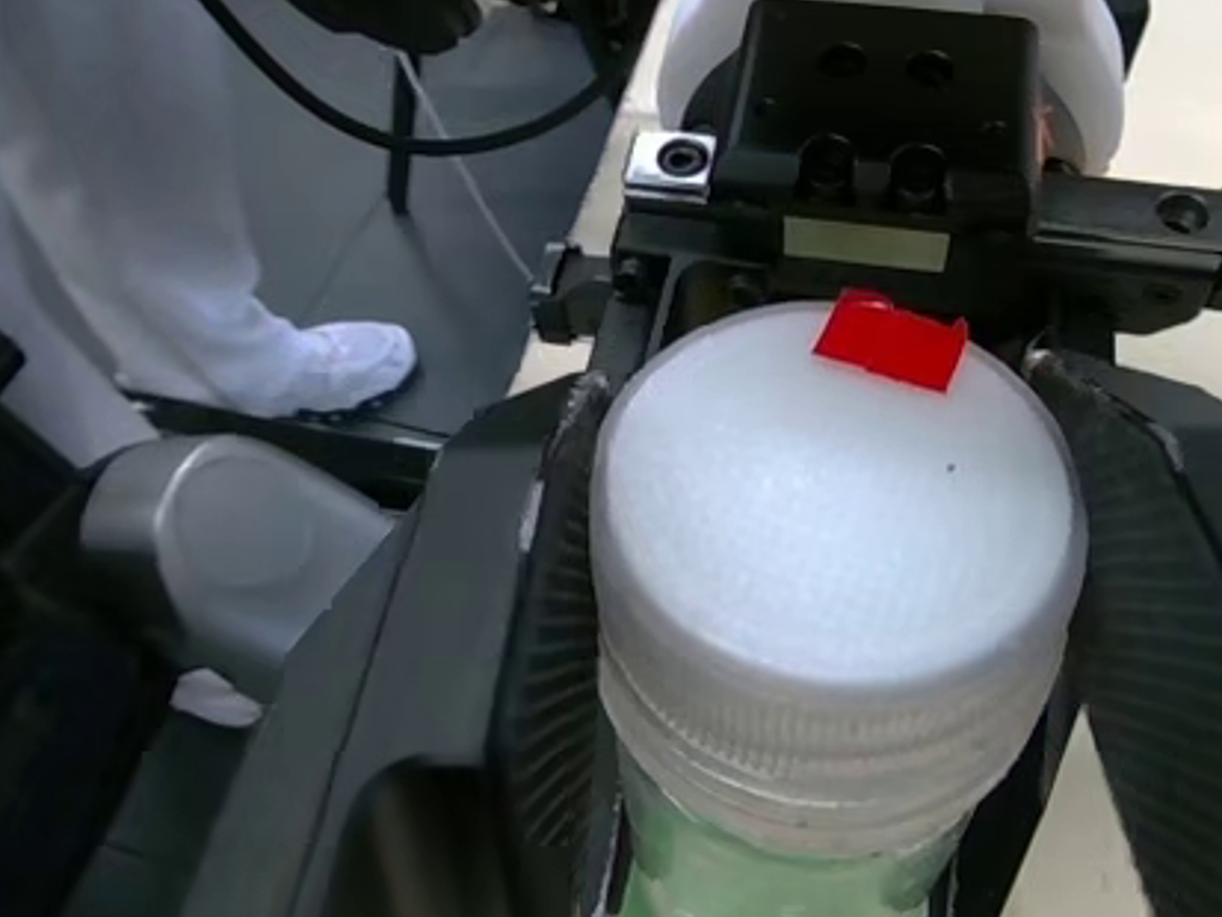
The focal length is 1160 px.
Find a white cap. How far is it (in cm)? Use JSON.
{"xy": [838, 554], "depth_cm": 8.1}
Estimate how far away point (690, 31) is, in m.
0.161
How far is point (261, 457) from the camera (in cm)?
44.9
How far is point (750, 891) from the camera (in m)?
0.103
